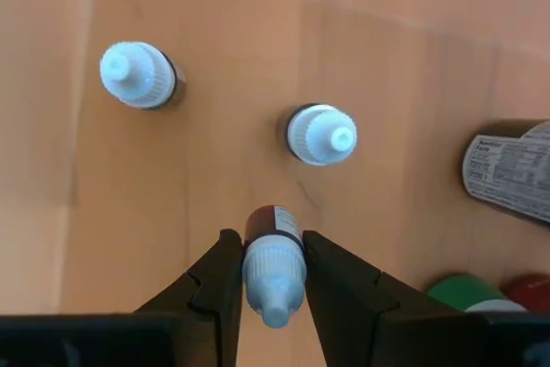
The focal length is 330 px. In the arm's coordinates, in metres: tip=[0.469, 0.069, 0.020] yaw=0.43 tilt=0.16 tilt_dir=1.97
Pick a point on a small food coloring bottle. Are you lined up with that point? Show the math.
Small food coloring bottle: pixel (272, 267)
Spot straight below the gripper: (272, 241)
Offset right in the picture ≈ -0.002 m
Offset up in the picture ≈ 0.001 m
Picture right, in the arm's axes = (cos(yaw), sin(yaw)) = (cos(0.43), sin(0.43)) = (0.909, 0.417)
Picture up, in the arm's axes = (-sin(yaw), cos(yaw)) = (-0.417, 0.909)
Move = offset right × picture right + offset up × picture up = -0.002 × (0.909, 0.417) + 0.001 × (-0.417, 0.909) = (-0.002, 0.000) m
Goal = tip + move = (0.469, 0.069) + (-0.002, 0.000) = (0.467, 0.069) m
Distance to move = √((-0.002)² + 0.000²) = 0.002 m
Lined up (within 0.02 m)? 0.002 < 0.02, so yes
